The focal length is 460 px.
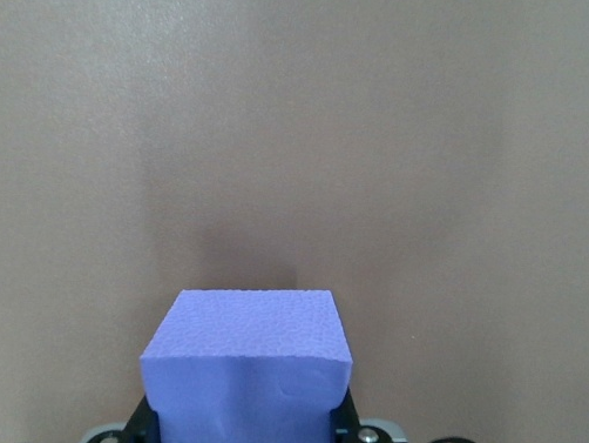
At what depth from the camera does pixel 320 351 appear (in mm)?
130

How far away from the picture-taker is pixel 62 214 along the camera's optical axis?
0.182 metres

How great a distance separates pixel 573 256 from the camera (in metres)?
0.201

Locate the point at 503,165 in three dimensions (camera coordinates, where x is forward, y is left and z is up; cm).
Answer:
(19.2, -8.7, 2.3)

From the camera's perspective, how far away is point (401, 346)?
20.2cm

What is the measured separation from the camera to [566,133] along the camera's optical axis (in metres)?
0.192

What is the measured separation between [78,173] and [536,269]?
0.199m

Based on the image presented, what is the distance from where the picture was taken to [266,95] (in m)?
0.181

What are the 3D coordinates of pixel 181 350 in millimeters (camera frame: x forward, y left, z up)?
(128, 32, -37)

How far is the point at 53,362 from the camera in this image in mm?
190

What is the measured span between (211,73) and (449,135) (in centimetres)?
9.9

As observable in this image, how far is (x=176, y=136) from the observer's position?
0.593 feet

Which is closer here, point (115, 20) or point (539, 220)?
point (115, 20)

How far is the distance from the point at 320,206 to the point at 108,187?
8.7 cm

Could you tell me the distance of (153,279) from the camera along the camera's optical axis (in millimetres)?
189

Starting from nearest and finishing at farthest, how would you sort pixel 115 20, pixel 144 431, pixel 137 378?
pixel 144 431 < pixel 115 20 < pixel 137 378

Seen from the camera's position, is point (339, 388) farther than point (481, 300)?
No

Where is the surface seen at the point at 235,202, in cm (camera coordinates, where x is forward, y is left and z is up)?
(18.7, 2.5, 0.8)

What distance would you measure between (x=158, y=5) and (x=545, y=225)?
7.17 inches

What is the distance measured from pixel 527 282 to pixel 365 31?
128 millimetres

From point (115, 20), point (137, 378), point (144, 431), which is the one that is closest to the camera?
point (144, 431)

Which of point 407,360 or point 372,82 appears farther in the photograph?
point 407,360

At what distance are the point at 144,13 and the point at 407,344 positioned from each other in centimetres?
17.5
